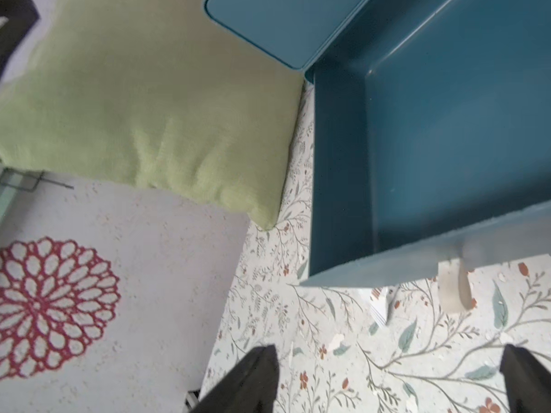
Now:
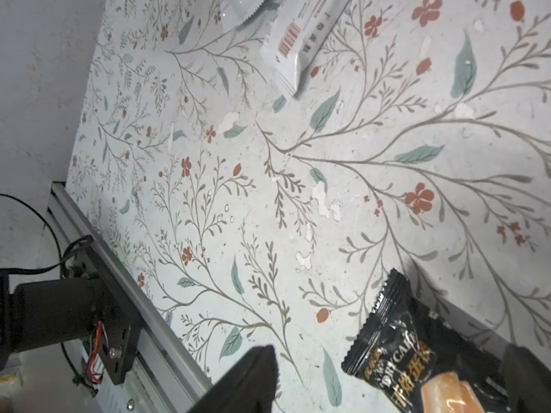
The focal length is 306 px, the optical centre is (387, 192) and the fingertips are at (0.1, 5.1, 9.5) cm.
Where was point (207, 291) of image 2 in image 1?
out of view
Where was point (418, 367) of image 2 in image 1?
out of view
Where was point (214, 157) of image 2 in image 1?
[326, 372]
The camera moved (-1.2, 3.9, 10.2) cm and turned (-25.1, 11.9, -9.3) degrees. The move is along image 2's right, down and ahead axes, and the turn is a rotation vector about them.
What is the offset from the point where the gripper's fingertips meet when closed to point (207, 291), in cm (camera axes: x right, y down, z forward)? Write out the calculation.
Same point in image 1: out of view, so can't triangulate
Depth by eye ≈ 25.5 cm
Right of the camera ≈ -15.1 cm
Down from the camera ≈ 7.8 cm
From the fingertips = (right, down, depth) − fingertips = (-15.1, 7.8, 25.5) − (0.1, 5.1, 9.5) = (-15.2, 2.7, 16.0) cm
Between the fingers? no
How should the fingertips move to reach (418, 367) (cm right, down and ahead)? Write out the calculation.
Same point in image 1: out of view, so can't triangulate
Depth by eye ≈ 13.4 cm
Right of the camera ≈ 1.4 cm
Down from the camera ≈ 7.2 cm
From the fingertips = (right, down, depth) − fingertips = (1.4, 7.2, 13.4) − (0.1, 5.1, 9.5) = (1.3, 2.1, 3.9) cm
Between the fingers? no
